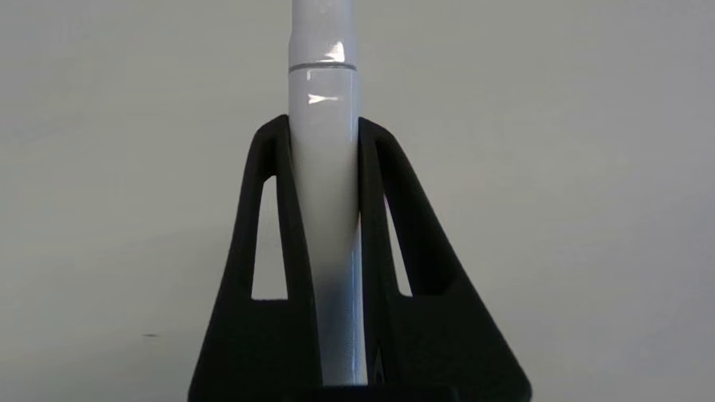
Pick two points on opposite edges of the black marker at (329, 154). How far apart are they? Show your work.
Physical span ≈ 1.4 cm
Opposite edges: (291, 156), (357, 154)
Span in pixels = √((357 - 291)² + (156 - 154)²) = 66 px
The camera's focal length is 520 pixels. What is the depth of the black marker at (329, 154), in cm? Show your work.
Depth = focal length × physical span / span in pixels = 520 × 1.4 / 66 = 11.0 cm
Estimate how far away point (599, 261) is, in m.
0.194
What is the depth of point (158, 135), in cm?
19.5
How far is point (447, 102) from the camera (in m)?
0.208
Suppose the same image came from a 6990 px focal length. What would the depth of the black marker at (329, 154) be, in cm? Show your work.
Depth = focal length × physical span / span in pixels = 6990 × 1.4 / 66 = 148.3 cm
